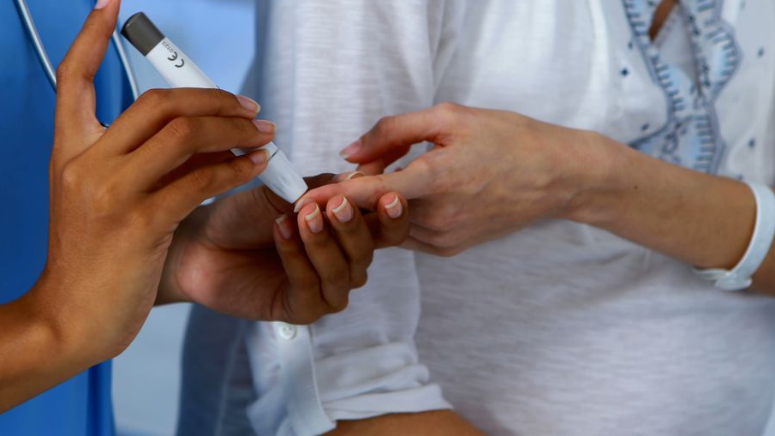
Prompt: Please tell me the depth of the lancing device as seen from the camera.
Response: 52.1 cm

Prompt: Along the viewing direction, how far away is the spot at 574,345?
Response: 68.6 cm

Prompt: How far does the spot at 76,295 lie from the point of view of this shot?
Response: 49.0 cm

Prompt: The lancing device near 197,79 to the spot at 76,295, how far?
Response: 10.1 cm

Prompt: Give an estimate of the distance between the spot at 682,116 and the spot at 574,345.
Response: 14.5 cm

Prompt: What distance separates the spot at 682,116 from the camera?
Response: 71.8 cm

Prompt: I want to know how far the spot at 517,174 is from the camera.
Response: 61.2 cm

